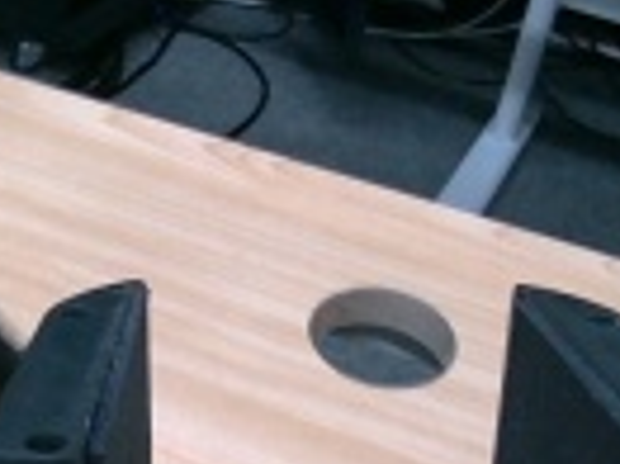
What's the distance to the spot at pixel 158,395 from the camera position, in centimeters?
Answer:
Maybe 31.2 cm.
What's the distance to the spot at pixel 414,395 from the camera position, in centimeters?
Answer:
Estimated at 32.5 cm.
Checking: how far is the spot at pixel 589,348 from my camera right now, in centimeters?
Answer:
It's 9.3 cm away.
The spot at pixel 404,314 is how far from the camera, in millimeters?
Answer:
The spot at pixel 404,314 sits about 357 mm away.
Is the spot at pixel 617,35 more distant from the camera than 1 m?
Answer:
Yes.
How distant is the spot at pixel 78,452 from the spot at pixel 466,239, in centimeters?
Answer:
Straight line: 33.4 cm.
